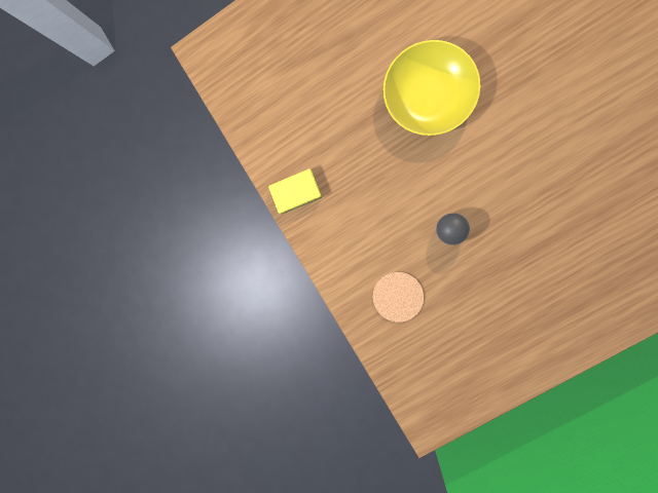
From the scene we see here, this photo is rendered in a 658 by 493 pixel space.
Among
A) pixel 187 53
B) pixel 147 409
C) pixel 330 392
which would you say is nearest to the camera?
pixel 187 53

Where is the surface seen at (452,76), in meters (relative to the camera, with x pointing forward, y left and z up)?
(0.679, -0.225, 0.309)

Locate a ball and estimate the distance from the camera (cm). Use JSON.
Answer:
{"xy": [452, 228], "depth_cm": 63.6}

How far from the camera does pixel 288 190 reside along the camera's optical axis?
2.301ft

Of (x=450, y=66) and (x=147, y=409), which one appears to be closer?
(x=450, y=66)

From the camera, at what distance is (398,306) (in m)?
0.701

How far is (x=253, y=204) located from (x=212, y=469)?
1.016 meters

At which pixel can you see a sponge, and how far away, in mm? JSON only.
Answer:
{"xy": [295, 191], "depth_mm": 700}

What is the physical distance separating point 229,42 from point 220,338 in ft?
3.366

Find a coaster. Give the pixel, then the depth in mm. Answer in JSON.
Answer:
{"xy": [398, 297], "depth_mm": 701}

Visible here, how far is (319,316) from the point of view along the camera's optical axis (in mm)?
1359

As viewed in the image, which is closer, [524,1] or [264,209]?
[524,1]

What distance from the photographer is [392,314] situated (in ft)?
2.304

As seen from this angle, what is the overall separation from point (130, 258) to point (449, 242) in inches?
49.66

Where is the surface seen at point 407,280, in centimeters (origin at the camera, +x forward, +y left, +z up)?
(69.8, -14.7, -6.4)

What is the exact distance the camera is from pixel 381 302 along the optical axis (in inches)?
27.73

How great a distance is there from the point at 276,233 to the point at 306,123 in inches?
27.45

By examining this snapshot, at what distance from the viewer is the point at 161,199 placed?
1426 mm

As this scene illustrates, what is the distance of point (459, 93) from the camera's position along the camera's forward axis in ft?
2.224

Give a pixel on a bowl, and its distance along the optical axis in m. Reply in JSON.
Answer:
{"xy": [432, 87], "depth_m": 0.688}

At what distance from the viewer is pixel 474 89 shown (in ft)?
2.151
